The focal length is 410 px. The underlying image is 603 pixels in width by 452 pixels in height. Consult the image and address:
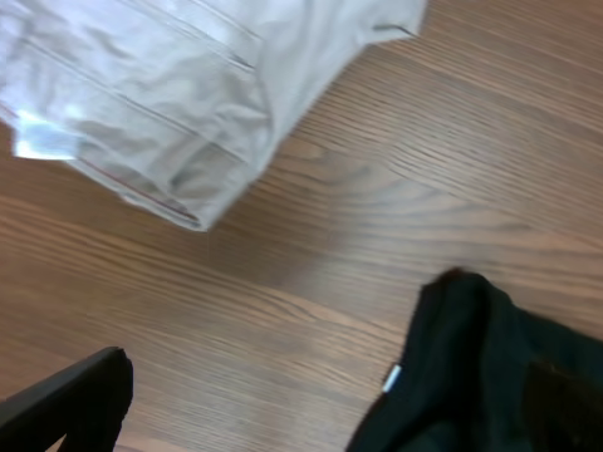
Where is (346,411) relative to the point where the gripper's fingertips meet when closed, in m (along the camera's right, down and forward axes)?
(0.034, 0.129, 0.261)

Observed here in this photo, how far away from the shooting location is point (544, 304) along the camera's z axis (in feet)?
1.116

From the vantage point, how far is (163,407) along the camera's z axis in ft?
1.178

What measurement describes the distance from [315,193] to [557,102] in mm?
212

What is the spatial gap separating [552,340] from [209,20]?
1.181 feet

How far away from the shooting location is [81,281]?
13.67 inches

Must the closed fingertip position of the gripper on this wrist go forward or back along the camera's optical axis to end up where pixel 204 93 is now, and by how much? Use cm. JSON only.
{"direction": "forward", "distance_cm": 14.4}

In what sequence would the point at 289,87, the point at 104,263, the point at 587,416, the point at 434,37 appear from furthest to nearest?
1. the point at 104,263
2. the point at 434,37
3. the point at 289,87
4. the point at 587,416

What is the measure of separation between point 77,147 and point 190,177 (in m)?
0.079

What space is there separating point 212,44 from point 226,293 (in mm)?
192

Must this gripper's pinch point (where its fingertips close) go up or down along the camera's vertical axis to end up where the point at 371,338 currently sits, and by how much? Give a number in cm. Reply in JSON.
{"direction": "down", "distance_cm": 6.3}

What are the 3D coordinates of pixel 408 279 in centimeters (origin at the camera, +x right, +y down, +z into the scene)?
(9.1, 4.5, 34.0)

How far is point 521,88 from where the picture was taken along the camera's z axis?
319mm

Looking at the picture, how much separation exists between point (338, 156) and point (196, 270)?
0.150 metres

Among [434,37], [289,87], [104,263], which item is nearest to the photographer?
[289,87]

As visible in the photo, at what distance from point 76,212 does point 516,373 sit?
15.12 inches

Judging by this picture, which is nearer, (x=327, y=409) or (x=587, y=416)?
(x=587, y=416)

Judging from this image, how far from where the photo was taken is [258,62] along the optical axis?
0.233 meters

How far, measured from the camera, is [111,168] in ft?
0.808

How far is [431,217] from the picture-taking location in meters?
0.333

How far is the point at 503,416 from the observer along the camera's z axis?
1.068 ft

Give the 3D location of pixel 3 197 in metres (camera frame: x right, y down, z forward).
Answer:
(-0.238, -0.023, 0.340)

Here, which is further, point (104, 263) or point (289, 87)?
point (104, 263)

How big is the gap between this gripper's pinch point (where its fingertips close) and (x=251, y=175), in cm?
16.3

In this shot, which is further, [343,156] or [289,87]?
[343,156]

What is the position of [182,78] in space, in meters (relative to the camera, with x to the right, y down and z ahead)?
(-0.070, -0.088, 0.246)

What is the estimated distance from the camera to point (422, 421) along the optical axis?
341mm
